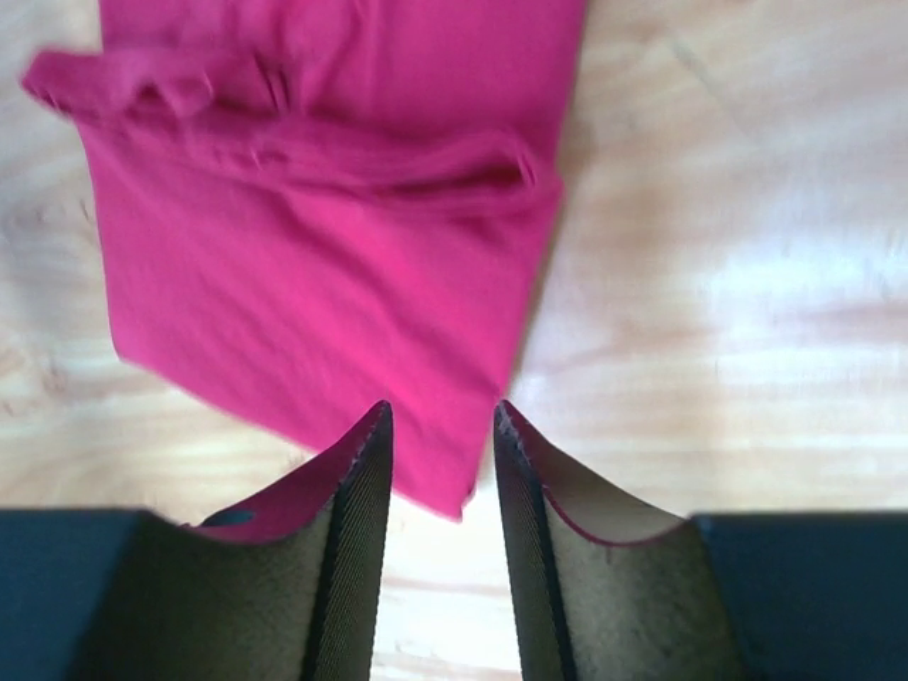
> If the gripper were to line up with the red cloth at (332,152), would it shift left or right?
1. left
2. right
1.
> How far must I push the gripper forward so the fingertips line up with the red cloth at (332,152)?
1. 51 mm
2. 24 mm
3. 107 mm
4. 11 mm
3.
